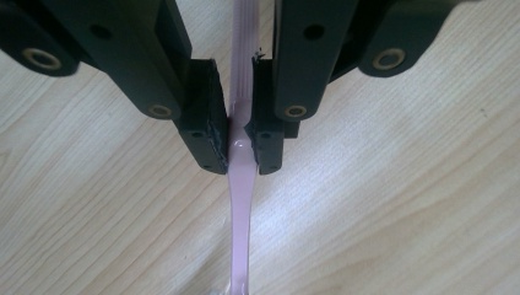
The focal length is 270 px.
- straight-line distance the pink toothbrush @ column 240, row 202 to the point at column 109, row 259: 0.158 metres.
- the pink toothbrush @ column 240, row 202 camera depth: 0.096 metres.
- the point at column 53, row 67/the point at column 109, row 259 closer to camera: The point at column 53, row 67.
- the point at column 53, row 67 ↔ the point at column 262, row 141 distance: 0.056 metres.
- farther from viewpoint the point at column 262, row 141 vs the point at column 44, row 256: The point at column 44, row 256.
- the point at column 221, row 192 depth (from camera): 0.188 metres.
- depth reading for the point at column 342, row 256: 0.183 metres.
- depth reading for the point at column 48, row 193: 0.198 metres.
